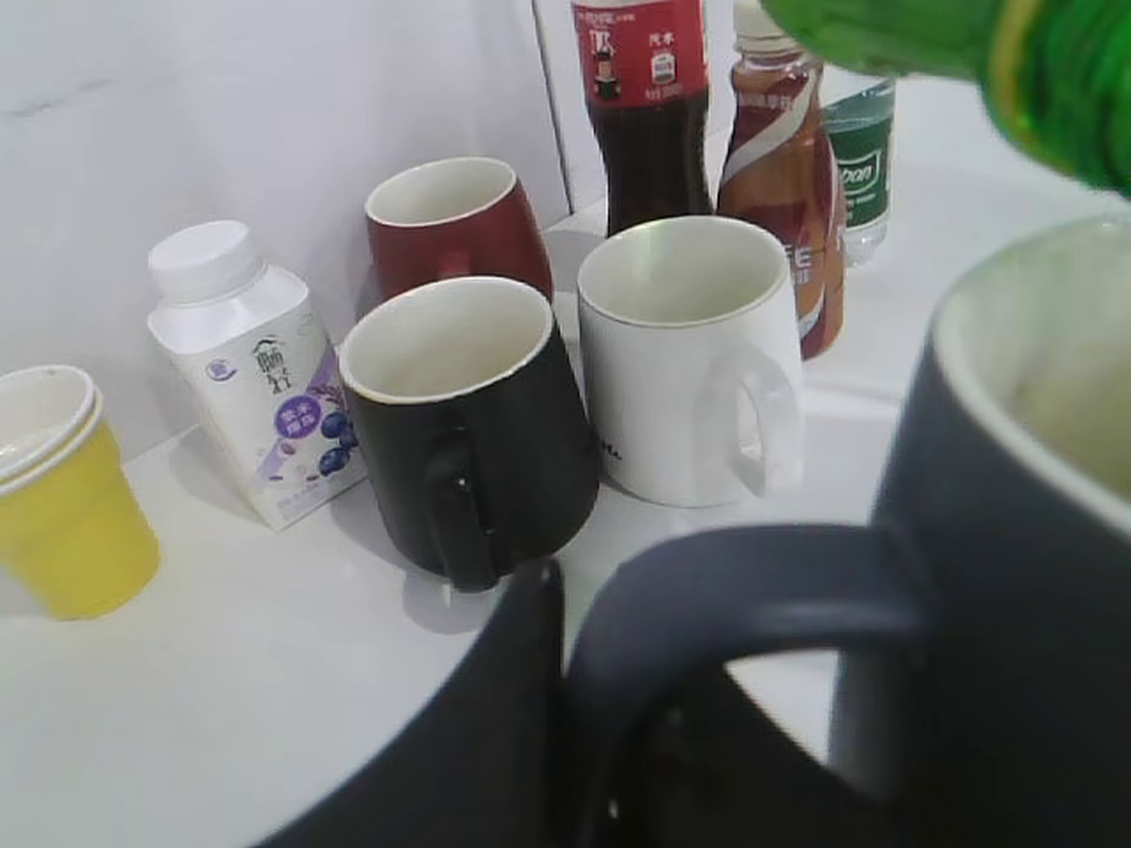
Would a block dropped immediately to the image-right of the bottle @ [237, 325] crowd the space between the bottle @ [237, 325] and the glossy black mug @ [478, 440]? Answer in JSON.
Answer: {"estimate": "yes"}
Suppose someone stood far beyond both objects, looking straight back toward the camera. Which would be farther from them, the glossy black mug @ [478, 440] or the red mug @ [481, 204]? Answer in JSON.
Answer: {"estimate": "the glossy black mug"}
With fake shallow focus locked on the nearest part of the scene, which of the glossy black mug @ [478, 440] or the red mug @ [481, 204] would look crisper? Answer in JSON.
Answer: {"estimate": "the glossy black mug"}
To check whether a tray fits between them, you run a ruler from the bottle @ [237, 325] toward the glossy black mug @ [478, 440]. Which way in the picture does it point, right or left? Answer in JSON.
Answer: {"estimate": "right"}
